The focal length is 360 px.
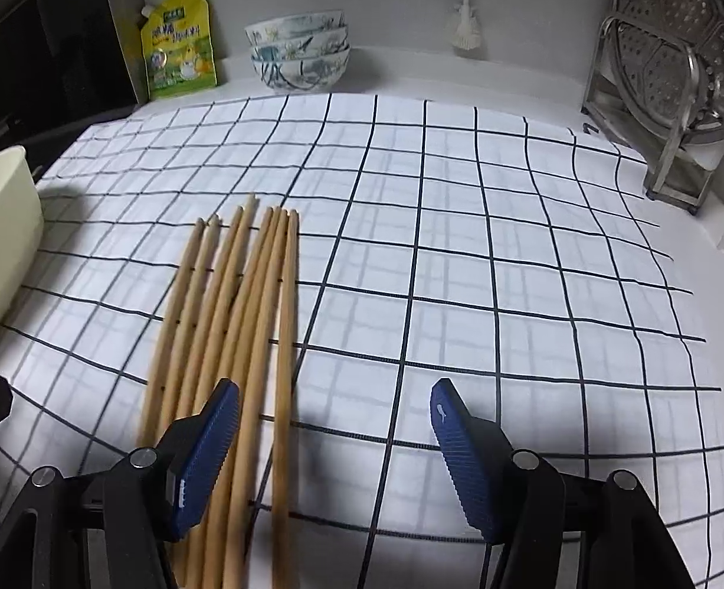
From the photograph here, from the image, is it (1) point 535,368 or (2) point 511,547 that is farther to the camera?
(1) point 535,368

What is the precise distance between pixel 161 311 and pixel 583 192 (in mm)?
327

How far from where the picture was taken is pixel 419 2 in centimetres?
35.3

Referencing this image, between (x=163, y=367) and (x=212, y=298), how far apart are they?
0.047 metres

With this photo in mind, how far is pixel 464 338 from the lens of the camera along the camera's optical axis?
175mm

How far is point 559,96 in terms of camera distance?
15.86 inches

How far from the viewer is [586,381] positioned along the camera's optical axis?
15.6 centimetres

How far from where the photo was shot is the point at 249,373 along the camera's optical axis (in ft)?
0.520

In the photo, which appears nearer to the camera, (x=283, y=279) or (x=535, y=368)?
(x=535, y=368)

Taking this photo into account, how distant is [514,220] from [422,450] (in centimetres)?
16.7

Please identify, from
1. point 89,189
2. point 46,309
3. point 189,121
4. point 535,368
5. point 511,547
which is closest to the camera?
point 511,547

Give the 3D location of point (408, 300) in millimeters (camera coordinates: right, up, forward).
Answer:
(24, -3, 190)

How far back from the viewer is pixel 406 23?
0.380m

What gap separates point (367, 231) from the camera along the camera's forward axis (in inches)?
8.84

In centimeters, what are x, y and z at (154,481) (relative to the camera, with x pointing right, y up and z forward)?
(-4.6, -4.2, 6.3)

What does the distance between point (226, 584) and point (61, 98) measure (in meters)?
0.734

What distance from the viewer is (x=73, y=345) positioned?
16.8 cm

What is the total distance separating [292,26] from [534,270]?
0.323 meters

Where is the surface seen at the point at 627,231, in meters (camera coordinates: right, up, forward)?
(0.211, 0.051, 0.228)

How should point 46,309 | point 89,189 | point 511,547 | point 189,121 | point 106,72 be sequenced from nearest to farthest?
1. point 511,547
2. point 46,309
3. point 89,189
4. point 189,121
5. point 106,72

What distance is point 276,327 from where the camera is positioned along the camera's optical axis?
0.591 ft

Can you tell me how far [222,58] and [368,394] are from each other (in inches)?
21.17

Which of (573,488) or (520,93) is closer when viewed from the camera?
(573,488)
